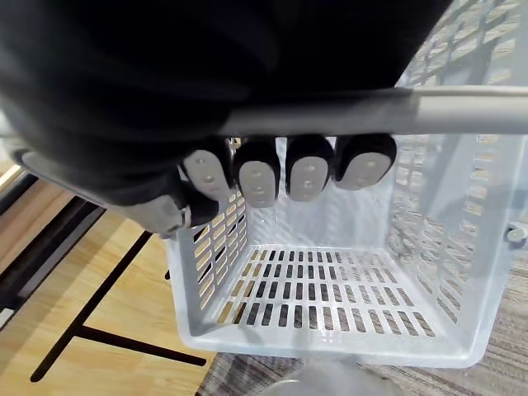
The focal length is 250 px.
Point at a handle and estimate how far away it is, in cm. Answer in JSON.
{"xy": [470, 120], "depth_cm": 6.8}
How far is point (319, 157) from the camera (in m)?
0.075
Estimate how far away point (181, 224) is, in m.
0.103
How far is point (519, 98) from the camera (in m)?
0.065
